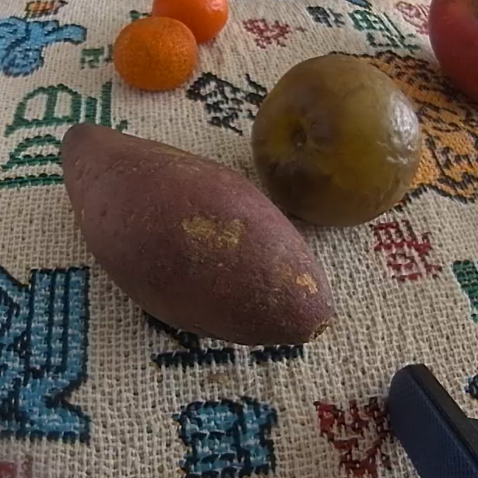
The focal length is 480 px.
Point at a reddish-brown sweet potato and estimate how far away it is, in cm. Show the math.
Location: (173, 225)
Endpoints: (164, 322), (219, 165)
Apparent size = sqrt((219 - 164)^2 + (322 - 165)^2) = 166 px
Real size ≈ 3.7 cm
Depth = focal length * real size / apparent size = 480 * 3.7 / 166 = 10.7 cm
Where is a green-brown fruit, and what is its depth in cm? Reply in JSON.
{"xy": [338, 137], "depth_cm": 11.4}
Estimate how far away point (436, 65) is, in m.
0.200
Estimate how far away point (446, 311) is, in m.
0.125
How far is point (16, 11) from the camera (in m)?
0.226
